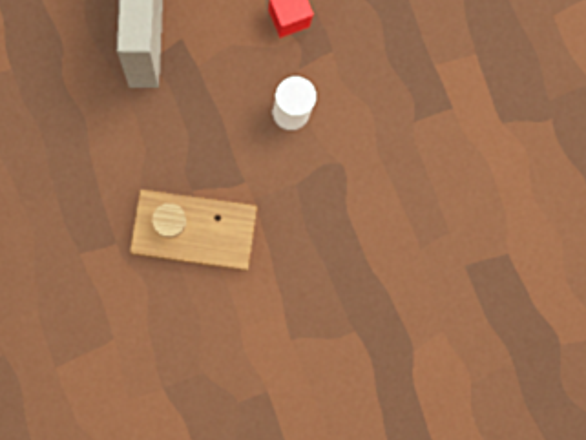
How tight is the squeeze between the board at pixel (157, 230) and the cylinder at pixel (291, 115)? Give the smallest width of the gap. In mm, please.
59
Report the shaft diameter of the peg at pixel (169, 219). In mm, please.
22
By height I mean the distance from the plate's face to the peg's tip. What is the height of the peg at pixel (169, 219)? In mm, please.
11
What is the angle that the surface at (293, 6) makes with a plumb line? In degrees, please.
90
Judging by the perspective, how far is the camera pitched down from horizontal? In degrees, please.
80
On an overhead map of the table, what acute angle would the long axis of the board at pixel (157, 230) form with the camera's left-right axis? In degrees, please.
7
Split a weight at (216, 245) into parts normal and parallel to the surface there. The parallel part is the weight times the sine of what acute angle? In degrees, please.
0
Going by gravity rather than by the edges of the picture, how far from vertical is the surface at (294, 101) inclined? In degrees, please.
89
